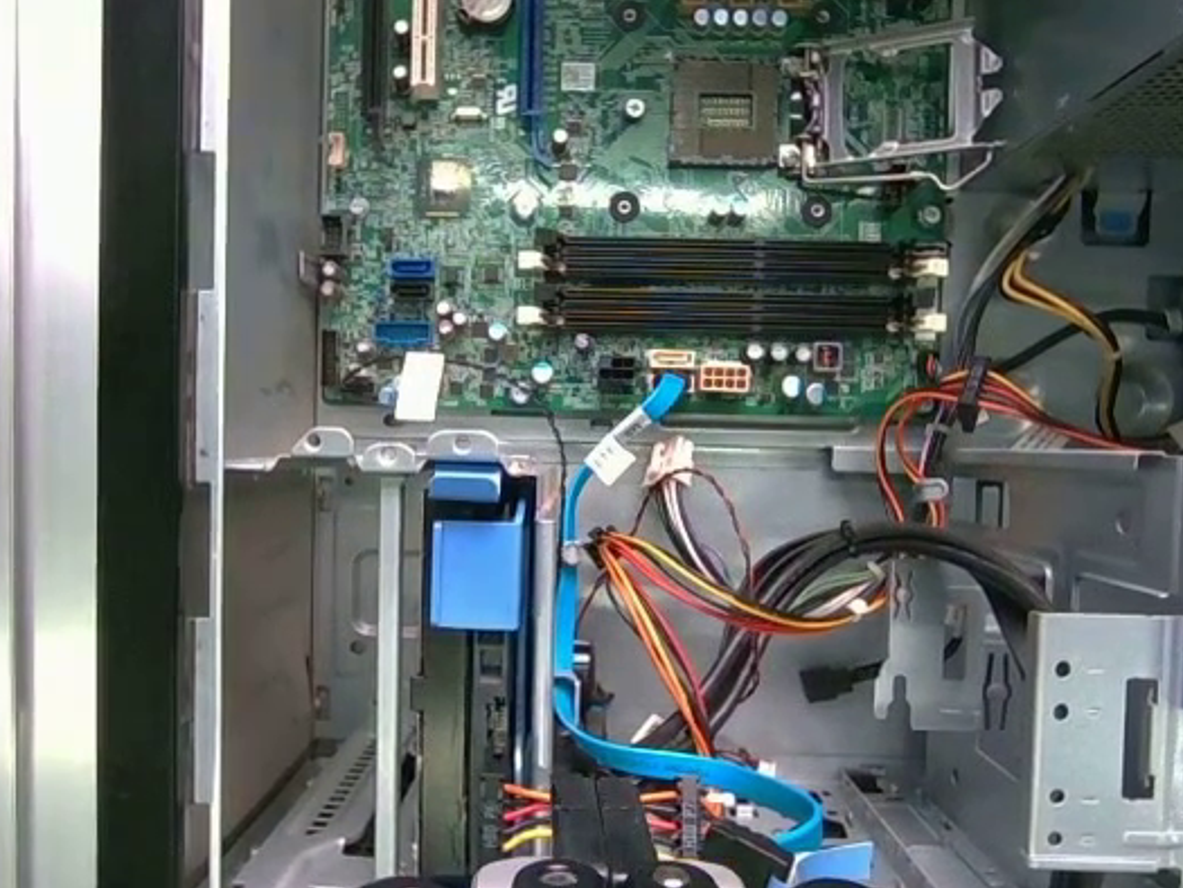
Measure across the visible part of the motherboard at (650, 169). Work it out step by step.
Actual size ≈ 24.2 cm
Edges: (325, 169), (947, 169)
Apparent size = 947 - 325 = 622 px
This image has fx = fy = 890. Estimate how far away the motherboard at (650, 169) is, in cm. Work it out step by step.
Depth = focal length · actual size / apparent size = 890 · 24.2 / 622 = 34.6 cm
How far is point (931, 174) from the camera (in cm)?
32.8
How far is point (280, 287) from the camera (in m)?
0.320
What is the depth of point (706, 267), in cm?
34.4
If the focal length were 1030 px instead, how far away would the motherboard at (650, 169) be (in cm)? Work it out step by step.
Depth = focal length · actual size / apparent size = 1030 · 24.2 / 622 = 40.1 cm
